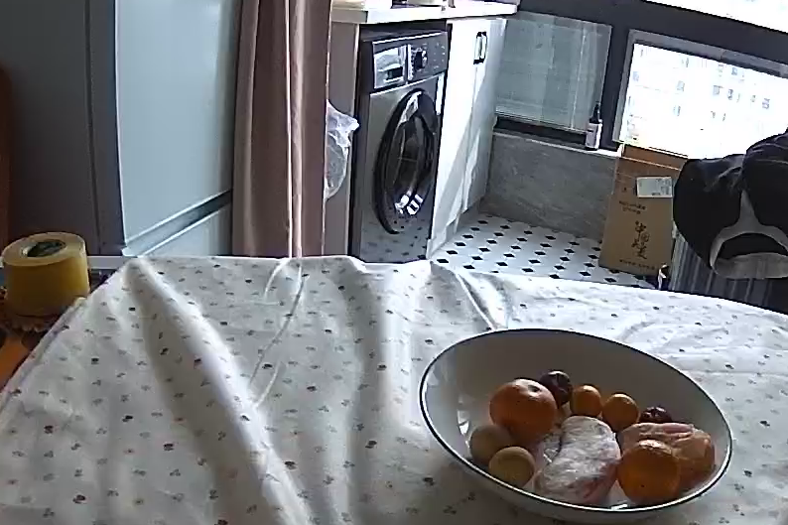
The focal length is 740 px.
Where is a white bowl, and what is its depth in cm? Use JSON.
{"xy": [459, 380], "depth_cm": 51.5}
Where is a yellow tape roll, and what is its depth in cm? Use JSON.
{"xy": [46, 269], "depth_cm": 58.2}
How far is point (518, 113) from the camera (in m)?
3.071
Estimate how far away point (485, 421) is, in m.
0.505
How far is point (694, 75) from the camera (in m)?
2.757
